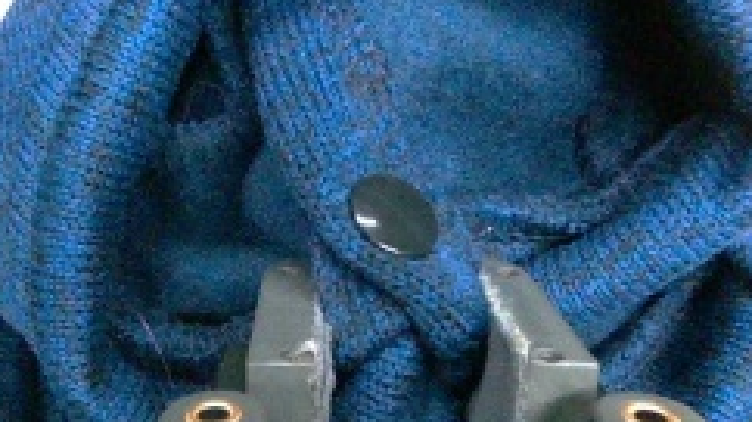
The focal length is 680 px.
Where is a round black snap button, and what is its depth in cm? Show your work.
Location: (393, 215)
Edges: (352, 215), (433, 215)
Size in pixels = 433 - 352 = 81 px
Real size: about 1.1 cm
Depth = focal length * real size / size in pixels = 680 * 1.1 / 81 = 9.2 cm
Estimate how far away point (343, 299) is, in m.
0.092
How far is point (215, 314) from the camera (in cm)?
11.1
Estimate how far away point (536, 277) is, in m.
0.104
